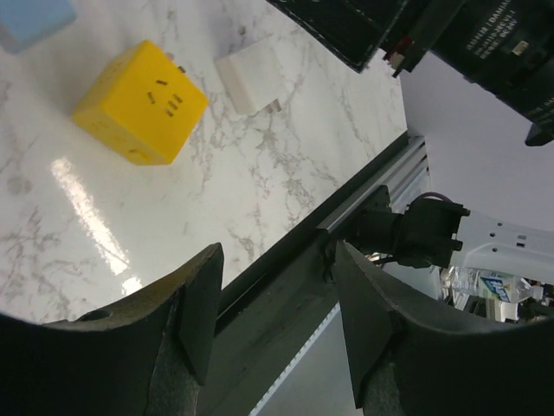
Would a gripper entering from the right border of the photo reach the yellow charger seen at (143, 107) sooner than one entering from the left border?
No.
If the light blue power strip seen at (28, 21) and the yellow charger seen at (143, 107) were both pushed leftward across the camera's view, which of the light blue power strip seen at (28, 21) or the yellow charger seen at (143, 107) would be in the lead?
The light blue power strip.
